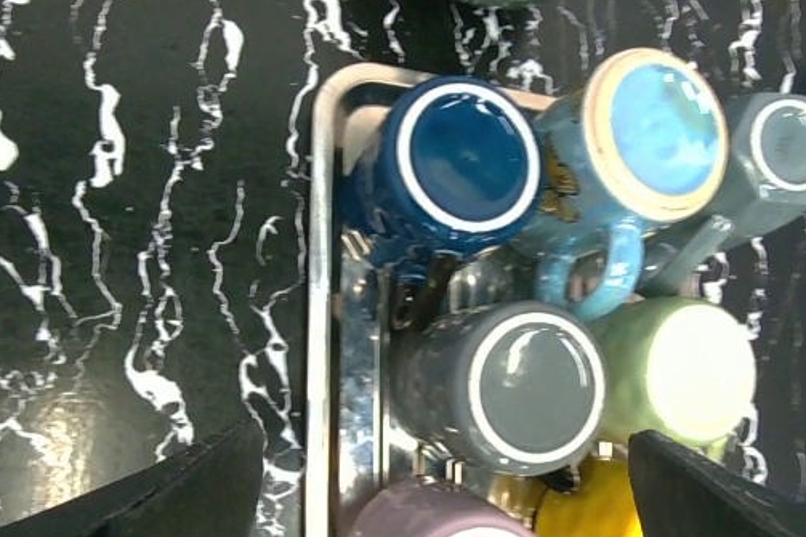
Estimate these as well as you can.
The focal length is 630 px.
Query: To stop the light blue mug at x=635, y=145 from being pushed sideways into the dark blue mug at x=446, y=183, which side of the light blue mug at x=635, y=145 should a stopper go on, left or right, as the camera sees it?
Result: left
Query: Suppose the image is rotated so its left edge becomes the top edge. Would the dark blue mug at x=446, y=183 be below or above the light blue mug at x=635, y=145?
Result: above
